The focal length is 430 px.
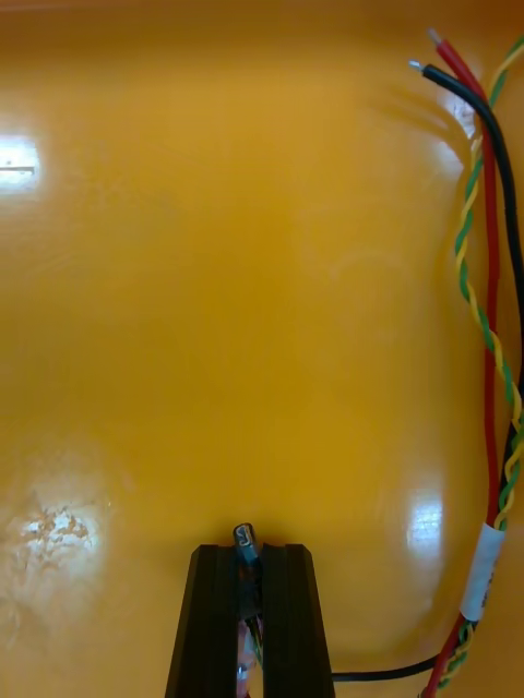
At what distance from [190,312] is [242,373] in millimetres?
17

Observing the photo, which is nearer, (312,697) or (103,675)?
(312,697)

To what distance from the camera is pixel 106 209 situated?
0.281ft

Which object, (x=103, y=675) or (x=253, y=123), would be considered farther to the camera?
(x=103, y=675)

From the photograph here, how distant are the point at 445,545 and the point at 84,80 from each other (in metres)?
0.130

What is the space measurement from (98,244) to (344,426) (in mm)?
66

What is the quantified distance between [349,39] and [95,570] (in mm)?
130

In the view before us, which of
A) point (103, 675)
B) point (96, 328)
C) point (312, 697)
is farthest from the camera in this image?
point (103, 675)

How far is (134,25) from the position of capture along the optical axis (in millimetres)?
77

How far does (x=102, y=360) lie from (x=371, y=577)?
0.280 ft

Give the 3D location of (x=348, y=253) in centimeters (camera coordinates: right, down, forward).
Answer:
(2.0, -1.9, 8.8)

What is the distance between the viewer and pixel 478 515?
10.4 centimetres

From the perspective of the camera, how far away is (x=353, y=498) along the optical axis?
10.3 centimetres

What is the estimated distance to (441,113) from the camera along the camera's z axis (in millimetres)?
81

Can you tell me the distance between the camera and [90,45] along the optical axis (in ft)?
0.256

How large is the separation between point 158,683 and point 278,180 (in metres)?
0.133

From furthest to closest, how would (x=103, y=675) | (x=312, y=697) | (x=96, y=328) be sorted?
(x=103, y=675), (x=96, y=328), (x=312, y=697)

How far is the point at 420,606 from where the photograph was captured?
111mm

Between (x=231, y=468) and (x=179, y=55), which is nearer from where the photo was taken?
(x=179, y=55)

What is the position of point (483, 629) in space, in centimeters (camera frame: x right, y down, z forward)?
(6.1, 7.5, 11.3)

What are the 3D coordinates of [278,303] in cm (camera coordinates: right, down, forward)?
(0.5, -0.9, 9.0)

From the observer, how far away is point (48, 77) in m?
0.079

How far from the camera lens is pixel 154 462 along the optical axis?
3.93 inches
